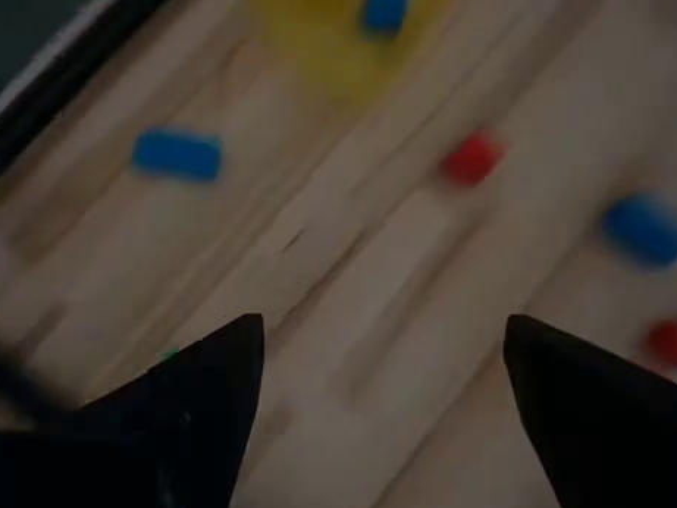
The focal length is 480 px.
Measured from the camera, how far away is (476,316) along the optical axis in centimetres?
38.7

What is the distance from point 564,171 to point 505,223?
7.2 centimetres

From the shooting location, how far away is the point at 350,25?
393mm

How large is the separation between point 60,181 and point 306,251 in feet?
0.63

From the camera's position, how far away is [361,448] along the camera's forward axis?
370 millimetres

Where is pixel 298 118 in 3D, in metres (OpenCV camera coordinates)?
(-0.032, -0.109, 0.383)

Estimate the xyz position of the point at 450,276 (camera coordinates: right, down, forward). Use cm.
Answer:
(9.1, 1.9, 38.7)

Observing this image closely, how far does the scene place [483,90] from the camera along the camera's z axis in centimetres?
40.3

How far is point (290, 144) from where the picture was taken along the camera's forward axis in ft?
1.25

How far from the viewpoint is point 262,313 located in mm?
369

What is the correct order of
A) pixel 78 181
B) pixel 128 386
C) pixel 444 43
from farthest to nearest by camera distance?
pixel 444 43 > pixel 78 181 > pixel 128 386

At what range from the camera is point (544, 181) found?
1.320ft

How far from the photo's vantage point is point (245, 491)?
359mm

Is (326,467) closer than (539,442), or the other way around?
(539,442)

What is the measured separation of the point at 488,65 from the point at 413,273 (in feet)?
0.63

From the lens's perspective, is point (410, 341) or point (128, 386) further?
point (410, 341)

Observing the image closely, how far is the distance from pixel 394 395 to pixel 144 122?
0.29 m

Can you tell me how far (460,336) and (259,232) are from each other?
18.2 cm

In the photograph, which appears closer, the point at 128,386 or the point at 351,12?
the point at 128,386

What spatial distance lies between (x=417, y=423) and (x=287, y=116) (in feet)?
0.87

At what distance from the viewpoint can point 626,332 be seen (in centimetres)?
40.1

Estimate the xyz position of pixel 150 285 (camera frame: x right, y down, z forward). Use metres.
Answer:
(-0.142, 0.024, 0.361)

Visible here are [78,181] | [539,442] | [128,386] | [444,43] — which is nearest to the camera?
[128,386]
